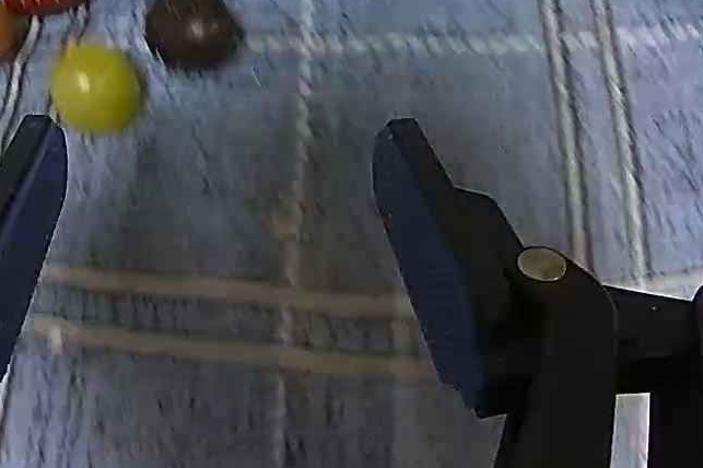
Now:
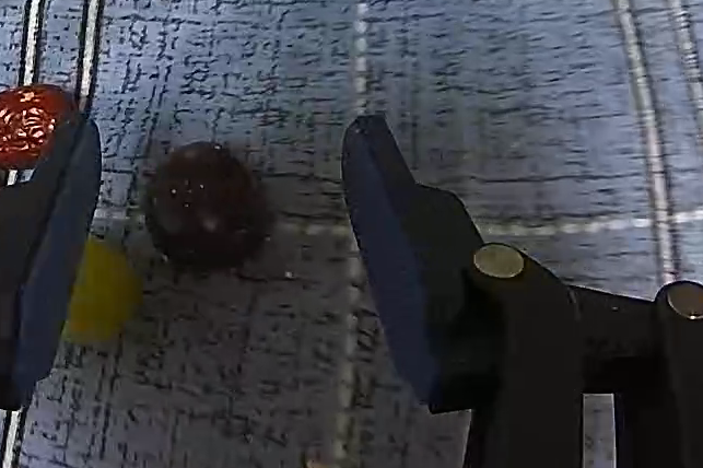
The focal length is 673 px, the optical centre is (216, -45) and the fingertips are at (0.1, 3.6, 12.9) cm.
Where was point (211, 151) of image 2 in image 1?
out of view
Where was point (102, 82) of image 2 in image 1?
out of view
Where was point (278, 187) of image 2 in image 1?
[247, 12]
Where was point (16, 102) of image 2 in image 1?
out of view
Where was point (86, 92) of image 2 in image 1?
out of view
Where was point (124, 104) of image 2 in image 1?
out of view
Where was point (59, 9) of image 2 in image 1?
out of view
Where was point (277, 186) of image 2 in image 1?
[246, 12]
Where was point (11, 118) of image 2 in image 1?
out of view
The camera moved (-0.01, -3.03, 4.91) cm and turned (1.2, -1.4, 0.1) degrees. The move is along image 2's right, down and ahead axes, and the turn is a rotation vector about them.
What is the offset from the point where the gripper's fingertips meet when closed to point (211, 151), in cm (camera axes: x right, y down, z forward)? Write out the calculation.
In image 1: out of view, so can't triangulate
Estimated depth ≈ 13.4 cm
Right of the camera = (x − centre x) × depth / focal length = (211 − 216) × 13.4 / 673 = -0.1 cm
Down from the camera = (y − centre y) × depth / focal length = (151 − (-45)) × 13.4 / 673 = 3.9 cm
From the fingertips = (right, down, depth) − fingertips = (-0.1, 3.9, 13.4) − (0.1, 3.6, 12.9) = (-0.2, 0.3, 0.5) cm
Between the fingers? yes
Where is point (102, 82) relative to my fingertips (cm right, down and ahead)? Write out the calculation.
In image 1: out of view, so can't triangulate
Estimated depth ≈ 17.1 cm
Right of the camera = (x − centre x) × depth / focal length = (102 − 216) × 17.1 / 673 = -2.9 cm
Down from the camera = (y − centre y) × depth / focal length = (82 − (-45)) × 17.1 / 673 = 3.2 cm
From the fingertips = (right, down, depth) − fingertips = (-2.9, 3.2, 17.1) − (0.1, 3.6, 12.9) = (-3.0, -0.4, 4.2) cm
Between the fingers? no
